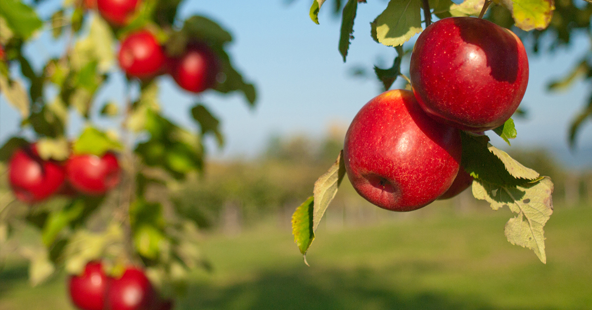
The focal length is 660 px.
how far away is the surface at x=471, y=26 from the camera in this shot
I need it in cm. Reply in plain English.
Along the camera's viewing axis, the surface at x=471, y=26 is 39.5 cm out.
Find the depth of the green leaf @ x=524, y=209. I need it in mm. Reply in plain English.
Seen from the camera, the green leaf @ x=524, y=209 lies at a depth of 426 mm.
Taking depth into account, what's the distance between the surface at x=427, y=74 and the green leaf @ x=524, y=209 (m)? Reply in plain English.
distance from the surface at x=427, y=74 to the green leaf @ x=524, y=209 is roughly 0.111 m
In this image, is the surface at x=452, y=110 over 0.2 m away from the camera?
yep
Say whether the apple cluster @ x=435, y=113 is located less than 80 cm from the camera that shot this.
yep
